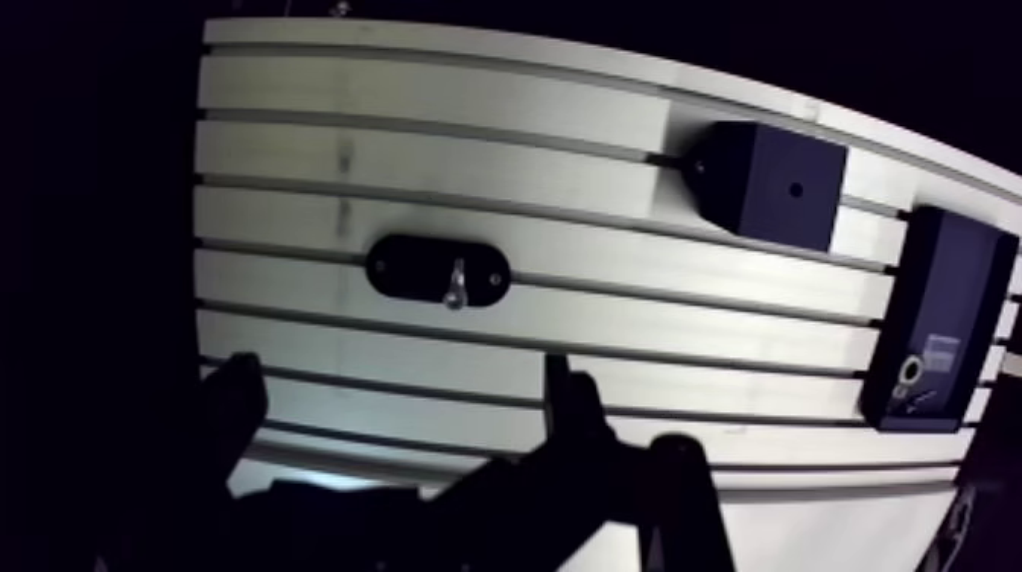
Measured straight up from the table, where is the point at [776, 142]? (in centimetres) It's 7.1 cm up.
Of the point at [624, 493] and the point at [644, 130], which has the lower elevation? It's the point at [644, 130].
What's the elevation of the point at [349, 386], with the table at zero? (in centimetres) It's 0.0 cm up.
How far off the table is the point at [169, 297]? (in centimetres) It's 2.4 cm up.
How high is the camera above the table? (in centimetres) It's 41.1 cm up.
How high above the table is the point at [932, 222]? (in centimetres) Its height is 2.3 cm.
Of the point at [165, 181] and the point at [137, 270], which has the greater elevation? It's the point at [137, 270].
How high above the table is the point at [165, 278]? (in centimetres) Its height is 2.3 cm.
